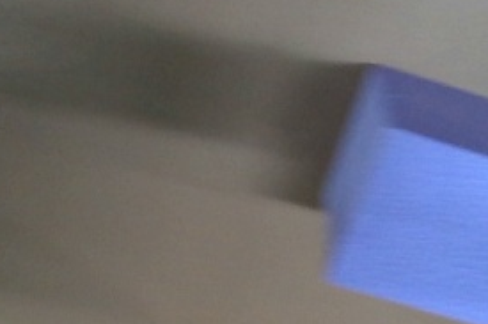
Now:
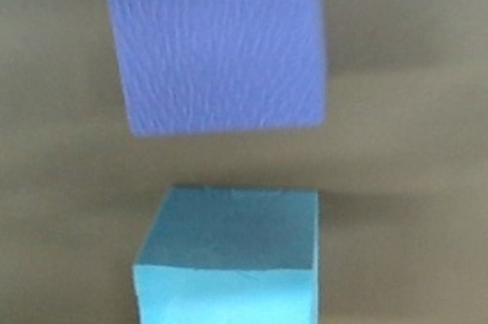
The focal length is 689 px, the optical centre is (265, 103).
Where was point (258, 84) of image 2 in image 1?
[465, 283]
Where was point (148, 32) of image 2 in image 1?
[396, 213]
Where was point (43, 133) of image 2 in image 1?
[181, 192]
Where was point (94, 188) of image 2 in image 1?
[205, 251]
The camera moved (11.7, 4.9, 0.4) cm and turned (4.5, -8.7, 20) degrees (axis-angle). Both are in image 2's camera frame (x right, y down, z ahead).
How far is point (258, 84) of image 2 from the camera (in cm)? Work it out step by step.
Match in image 1: (465, 283)
Lens distortion: small
With the camera's turn undone = (465, 283) rotated by (-4.5, 8.7, -20) degrees = (653, 249)
Disparity in x = 653 - 258 = 395 px
Pixels from centre = 653 - 265 = 388 px
Depth = (focal length * move right - pixels from centre * move ahead) / disparity = (689 * 11.7 - 388 * 0.4) / 395 = (8061.3 - 155.2) / 395 = 7906.1 / 395 = 20.0 cm
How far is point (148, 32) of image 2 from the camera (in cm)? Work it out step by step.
Match in image 1: (396, 213)
Lens distortion: small
With the camera's turn undone = (396, 213) rotated by (-4.5, 8.7, -20) degrees = (551, 201)
Disparity in x = 551 - 148 = 403 px
Pixels from centre = 551 - 265 = 286 px
Depth = (focal length * move right - pixels from centre * move ahead) / disparity = (689 * 11.7 - 286 * 0.4) / 403 = (8061.3 - 114.4) / 403 = 7946.9 / 403 = 19.7 cm
